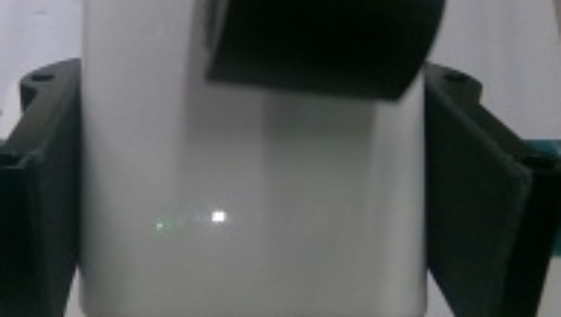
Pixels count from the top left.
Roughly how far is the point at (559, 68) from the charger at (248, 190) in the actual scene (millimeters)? 218 millimeters
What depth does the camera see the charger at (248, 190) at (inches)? 3.1 inches
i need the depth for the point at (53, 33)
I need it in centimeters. 27.5 centimeters
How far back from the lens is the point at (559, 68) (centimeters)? 26.2 centimeters
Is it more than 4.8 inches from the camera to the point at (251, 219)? No
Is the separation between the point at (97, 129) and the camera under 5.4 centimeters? No
